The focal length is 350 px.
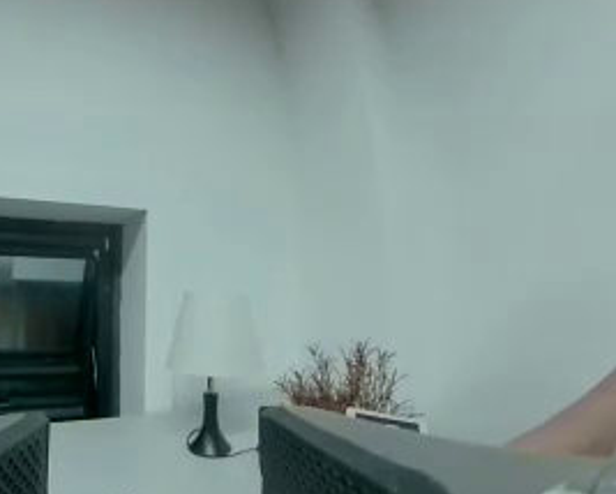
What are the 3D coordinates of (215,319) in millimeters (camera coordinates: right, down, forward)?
(-181, 152, 702)

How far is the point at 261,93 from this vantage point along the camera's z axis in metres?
1.298

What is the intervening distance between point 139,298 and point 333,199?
2.327 ft

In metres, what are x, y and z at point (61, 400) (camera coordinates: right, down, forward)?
(-0.879, 0.630, 1.043)

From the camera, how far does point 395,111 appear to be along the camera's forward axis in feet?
3.958

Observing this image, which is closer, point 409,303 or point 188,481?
point 188,481

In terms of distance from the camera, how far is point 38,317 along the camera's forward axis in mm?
955

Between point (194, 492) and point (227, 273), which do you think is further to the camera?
point (227, 273)

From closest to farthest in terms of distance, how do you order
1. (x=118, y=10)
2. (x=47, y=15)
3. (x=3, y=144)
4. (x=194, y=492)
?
(x=194, y=492), (x=3, y=144), (x=47, y=15), (x=118, y=10)

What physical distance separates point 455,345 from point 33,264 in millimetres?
1420

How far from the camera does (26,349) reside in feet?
3.046

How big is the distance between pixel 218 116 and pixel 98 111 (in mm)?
425

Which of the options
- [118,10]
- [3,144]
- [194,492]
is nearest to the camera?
[194,492]

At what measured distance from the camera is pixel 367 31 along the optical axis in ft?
3.945

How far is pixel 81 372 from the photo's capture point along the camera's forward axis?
1.082m

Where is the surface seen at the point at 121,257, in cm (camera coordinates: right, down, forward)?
(-61.7, 4.2, 106.2)

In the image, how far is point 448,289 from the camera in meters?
1.167

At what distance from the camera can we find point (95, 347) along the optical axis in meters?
1.021

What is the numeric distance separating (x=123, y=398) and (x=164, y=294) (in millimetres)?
412

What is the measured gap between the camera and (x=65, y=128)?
0.770m

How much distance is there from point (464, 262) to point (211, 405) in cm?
84.2

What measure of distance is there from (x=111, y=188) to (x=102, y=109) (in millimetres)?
254
